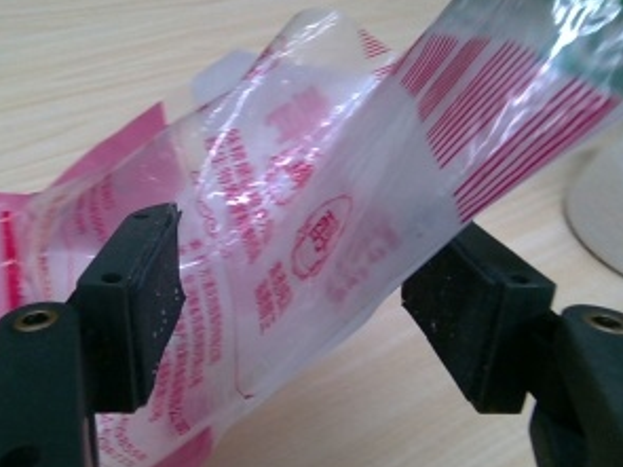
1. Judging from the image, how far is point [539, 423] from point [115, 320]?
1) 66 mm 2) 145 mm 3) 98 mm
1
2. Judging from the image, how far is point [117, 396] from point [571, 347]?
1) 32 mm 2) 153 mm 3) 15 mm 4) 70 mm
4
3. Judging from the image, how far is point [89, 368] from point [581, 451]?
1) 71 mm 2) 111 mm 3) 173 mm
1
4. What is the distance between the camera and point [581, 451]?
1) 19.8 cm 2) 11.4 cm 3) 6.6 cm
3
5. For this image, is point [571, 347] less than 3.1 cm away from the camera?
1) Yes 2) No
2
